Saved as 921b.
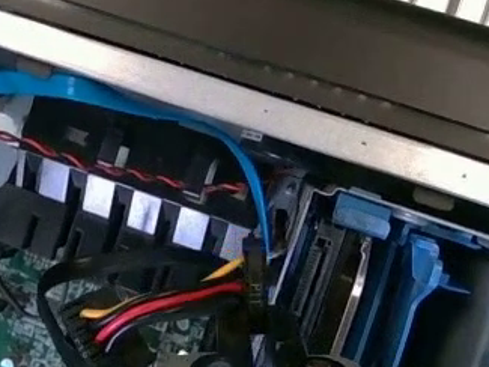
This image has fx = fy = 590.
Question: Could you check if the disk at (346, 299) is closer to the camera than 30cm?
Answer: yes

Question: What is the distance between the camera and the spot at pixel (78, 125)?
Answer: around 24.1cm

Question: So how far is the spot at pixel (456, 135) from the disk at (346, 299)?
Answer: around 6.0cm

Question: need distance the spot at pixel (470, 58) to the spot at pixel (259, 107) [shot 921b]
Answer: around 5.9cm

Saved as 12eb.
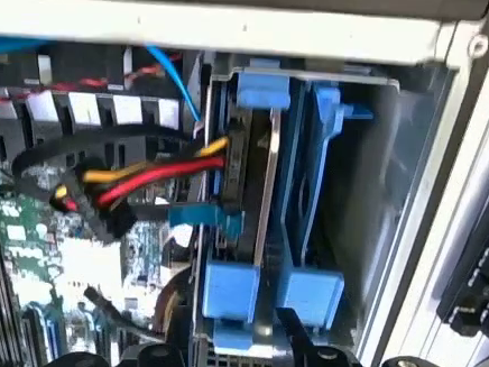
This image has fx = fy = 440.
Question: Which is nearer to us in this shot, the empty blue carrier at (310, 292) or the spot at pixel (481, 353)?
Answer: the empty blue carrier at (310, 292)

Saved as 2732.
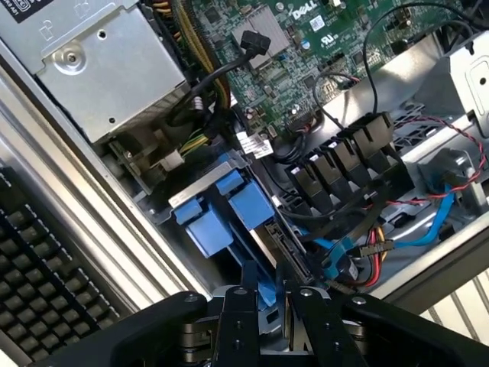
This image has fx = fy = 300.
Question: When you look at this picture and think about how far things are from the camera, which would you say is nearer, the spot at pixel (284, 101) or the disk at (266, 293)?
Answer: the disk at (266, 293)

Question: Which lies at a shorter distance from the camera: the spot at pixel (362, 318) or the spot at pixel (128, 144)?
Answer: the spot at pixel (362, 318)

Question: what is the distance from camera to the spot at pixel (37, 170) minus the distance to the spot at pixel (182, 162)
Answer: around 8.2cm

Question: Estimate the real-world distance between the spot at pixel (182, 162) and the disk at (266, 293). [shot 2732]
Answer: around 12.2cm

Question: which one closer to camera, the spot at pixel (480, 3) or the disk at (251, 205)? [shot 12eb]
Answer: the spot at pixel (480, 3)

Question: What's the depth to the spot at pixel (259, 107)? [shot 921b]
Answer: around 16.8cm

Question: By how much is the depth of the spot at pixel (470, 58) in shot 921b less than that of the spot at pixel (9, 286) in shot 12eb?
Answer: 18.3cm

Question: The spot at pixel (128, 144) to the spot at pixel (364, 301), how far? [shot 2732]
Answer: around 17.2cm

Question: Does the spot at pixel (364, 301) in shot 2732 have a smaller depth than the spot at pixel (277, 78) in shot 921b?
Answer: yes

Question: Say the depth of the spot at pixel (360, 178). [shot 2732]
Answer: around 26.7cm

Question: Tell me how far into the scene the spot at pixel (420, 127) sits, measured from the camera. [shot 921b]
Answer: around 16.5cm

